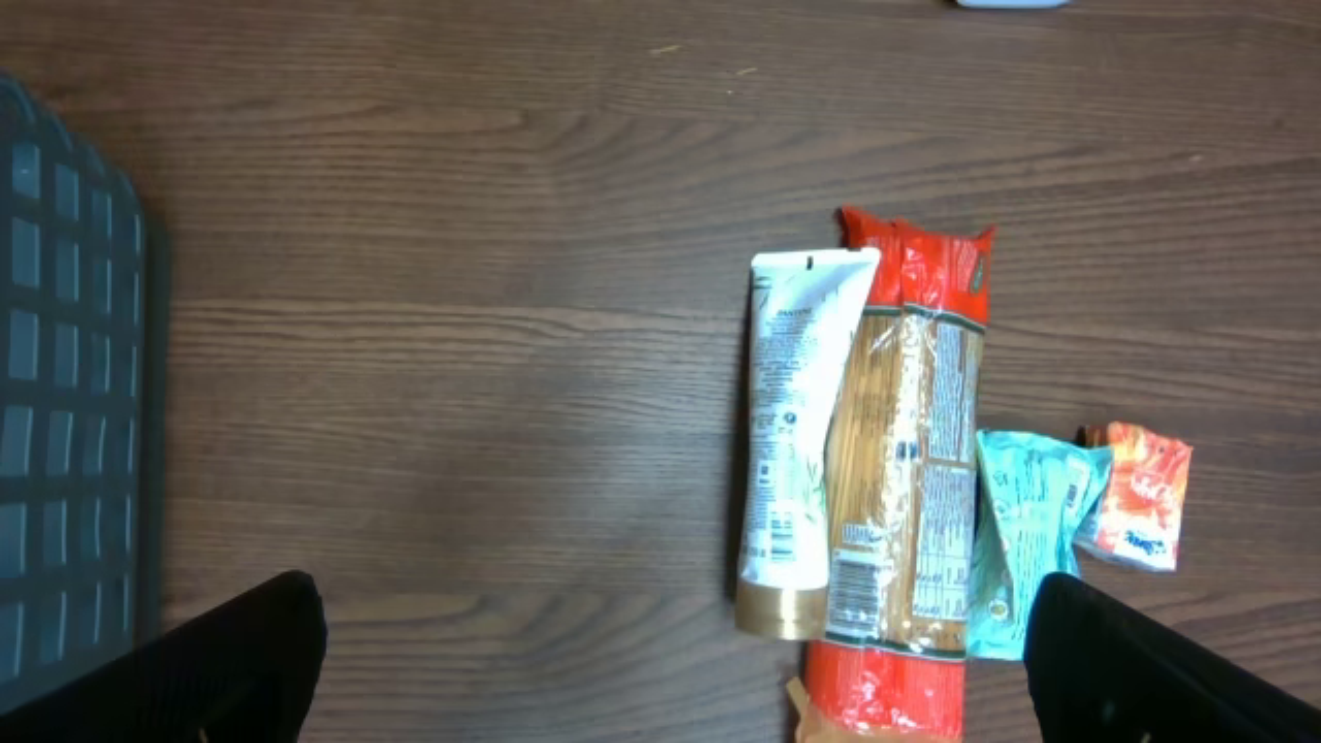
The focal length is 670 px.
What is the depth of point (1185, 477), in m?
0.382
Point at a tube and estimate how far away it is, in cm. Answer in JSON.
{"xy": [810, 285], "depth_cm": 37.4}
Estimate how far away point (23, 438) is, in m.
0.255
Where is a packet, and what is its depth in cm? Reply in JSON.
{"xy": [1043, 475], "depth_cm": 37.3}
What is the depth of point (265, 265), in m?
0.382
